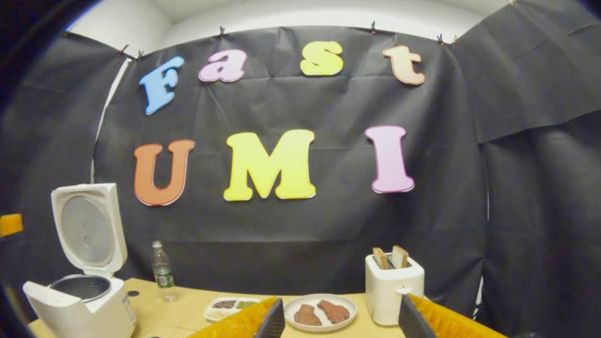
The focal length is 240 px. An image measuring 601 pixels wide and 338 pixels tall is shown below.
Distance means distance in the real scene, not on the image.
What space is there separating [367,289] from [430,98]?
0.916 m

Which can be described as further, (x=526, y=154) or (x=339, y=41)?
(x=339, y=41)

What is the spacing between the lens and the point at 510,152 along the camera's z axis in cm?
64.0

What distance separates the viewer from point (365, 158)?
2.841ft

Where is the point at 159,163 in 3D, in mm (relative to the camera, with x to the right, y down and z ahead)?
(-607, -56, 882)

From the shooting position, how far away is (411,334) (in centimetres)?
9.3

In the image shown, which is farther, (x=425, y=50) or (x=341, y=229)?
(x=425, y=50)

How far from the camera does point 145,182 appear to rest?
854 millimetres

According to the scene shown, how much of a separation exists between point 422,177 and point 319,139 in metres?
0.444

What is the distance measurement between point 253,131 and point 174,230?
55.3cm

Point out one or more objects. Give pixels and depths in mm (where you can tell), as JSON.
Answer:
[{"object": "water bottle", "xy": [162, 278]}, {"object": "toaster", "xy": [393, 286], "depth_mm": 419}]

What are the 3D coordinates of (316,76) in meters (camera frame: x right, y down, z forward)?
(0.054, -0.482, 0.992)

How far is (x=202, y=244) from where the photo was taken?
824 mm

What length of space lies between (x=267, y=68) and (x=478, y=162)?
3.460ft

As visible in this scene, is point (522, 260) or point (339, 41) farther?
point (339, 41)

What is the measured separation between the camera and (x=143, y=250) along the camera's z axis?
2.497ft

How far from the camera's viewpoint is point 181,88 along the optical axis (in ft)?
3.217

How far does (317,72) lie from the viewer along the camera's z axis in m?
0.996
